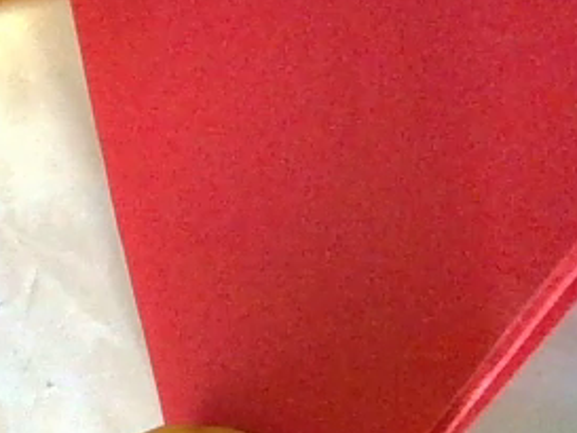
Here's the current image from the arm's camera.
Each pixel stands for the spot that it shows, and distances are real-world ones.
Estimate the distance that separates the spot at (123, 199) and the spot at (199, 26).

~2.3 cm

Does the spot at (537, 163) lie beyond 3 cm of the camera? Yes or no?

yes

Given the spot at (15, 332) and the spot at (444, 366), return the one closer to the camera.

The spot at (444, 366), it seems.

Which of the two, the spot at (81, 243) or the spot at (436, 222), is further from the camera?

Looks like the spot at (81, 243).

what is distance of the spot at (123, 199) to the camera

Maybe 9.4 cm.

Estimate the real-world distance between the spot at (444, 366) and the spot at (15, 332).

It's about 6.0 cm.

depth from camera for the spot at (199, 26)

8.2 cm from the camera.

